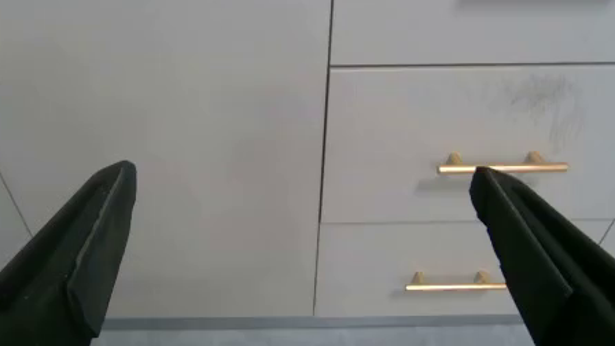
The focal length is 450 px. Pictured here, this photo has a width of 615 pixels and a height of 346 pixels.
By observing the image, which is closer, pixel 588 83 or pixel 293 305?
pixel 588 83

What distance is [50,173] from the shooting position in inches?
22.98

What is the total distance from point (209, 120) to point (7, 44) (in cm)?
23.1

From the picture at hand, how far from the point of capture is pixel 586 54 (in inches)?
18.84

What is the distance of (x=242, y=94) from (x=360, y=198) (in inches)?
8.48

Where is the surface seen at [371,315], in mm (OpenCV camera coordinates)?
(110, 249, 784)

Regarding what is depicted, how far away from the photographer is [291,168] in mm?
576

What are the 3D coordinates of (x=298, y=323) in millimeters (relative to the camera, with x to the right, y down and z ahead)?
(-17, 266, 783)

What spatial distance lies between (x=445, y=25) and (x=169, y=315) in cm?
65.7

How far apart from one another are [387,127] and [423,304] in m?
0.371

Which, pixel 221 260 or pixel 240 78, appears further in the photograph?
pixel 221 260

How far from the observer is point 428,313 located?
779 millimetres

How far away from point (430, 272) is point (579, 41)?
1.258 feet

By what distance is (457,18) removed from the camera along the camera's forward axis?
45.3cm

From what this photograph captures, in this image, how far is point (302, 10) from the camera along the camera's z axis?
0.447m

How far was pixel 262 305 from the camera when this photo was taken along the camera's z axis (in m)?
0.784

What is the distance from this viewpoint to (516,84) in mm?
498

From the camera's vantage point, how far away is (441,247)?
2.205ft

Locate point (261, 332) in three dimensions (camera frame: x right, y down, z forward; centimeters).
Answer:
(-7.9, 27.5, 75.4)

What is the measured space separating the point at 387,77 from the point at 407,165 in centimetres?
12.7

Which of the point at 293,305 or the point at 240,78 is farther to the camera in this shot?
the point at 293,305
